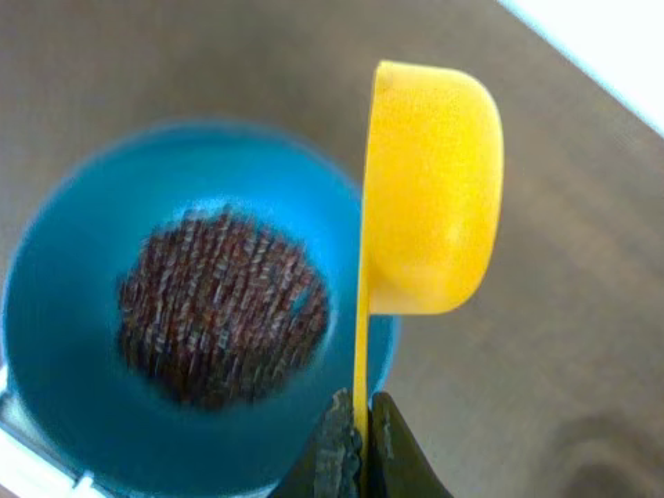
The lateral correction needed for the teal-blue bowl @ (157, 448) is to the left.
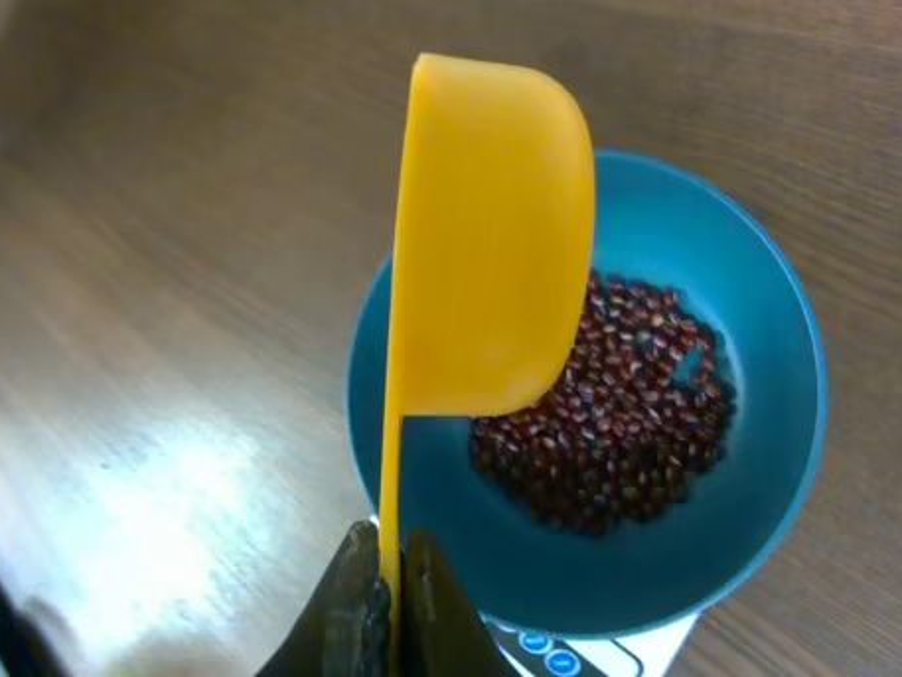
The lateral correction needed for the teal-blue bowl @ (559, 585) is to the right.
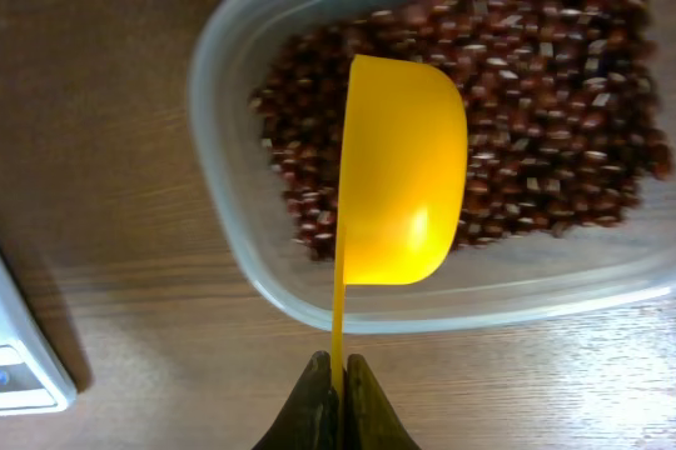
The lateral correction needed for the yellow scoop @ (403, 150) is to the right.
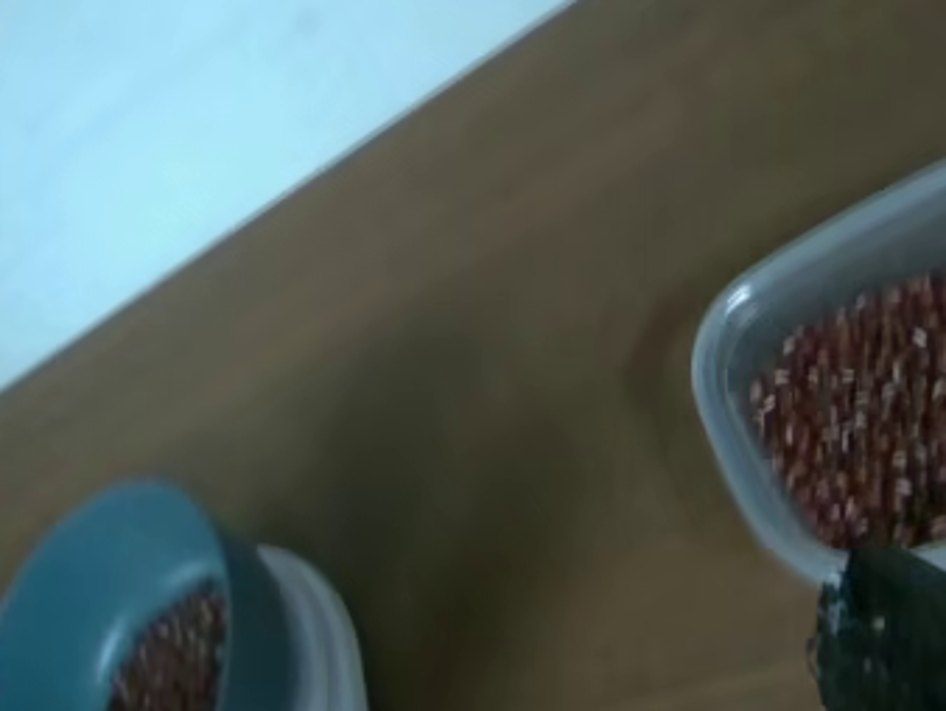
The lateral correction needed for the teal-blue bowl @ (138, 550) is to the left.
